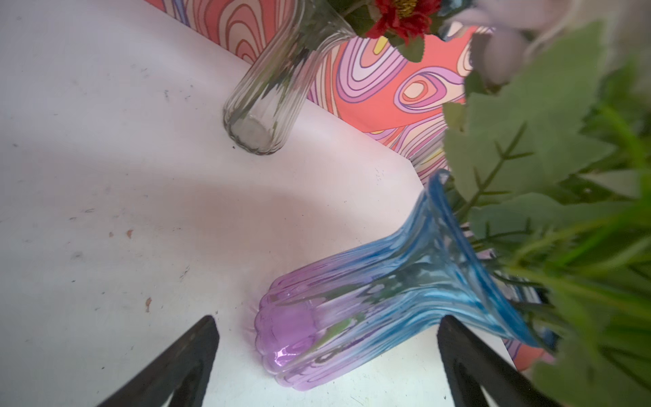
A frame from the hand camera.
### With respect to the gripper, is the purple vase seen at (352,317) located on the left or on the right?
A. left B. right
B

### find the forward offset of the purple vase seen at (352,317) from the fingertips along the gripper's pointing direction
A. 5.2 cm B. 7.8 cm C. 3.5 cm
A

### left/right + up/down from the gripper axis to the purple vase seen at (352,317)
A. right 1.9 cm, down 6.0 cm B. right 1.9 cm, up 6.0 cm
A

